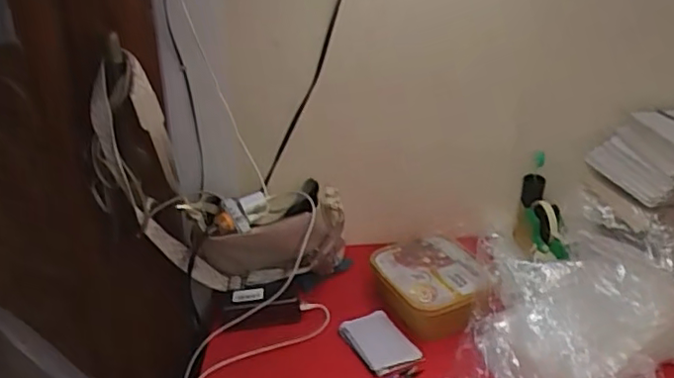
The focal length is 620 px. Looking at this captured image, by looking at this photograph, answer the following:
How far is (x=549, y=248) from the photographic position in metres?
1.12

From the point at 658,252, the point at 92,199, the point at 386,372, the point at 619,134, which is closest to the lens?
the point at 658,252

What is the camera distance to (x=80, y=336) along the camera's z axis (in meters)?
1.15

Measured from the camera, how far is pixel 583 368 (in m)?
0.81

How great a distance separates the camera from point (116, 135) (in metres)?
1.05

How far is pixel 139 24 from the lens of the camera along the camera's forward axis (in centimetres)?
98.3

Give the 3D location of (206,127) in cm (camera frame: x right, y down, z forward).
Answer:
(-23.6, -11.2, 112.1)

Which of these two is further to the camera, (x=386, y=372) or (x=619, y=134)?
(x=619, y=134)

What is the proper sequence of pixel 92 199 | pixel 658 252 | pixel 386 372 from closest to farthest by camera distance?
pixel 658 252
pixel 386 372
pixel 92 199

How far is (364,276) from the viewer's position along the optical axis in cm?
121.6

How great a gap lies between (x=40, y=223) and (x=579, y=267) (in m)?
0.92

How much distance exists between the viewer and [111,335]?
114.8 centimetres

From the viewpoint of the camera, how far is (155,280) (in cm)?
112.0

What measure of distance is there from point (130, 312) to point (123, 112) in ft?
1.23

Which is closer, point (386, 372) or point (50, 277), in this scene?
point (386, 372)

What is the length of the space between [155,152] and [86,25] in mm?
227

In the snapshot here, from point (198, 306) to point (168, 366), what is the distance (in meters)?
0.13

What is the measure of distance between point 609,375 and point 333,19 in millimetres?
765

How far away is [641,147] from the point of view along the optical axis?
3.878 feet

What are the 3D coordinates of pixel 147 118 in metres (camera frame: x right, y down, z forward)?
(-0.308, -0.115, 1.010)

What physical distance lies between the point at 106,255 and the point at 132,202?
124mm

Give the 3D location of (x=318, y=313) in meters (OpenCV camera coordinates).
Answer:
(-0.032, 0.214, 1.069)
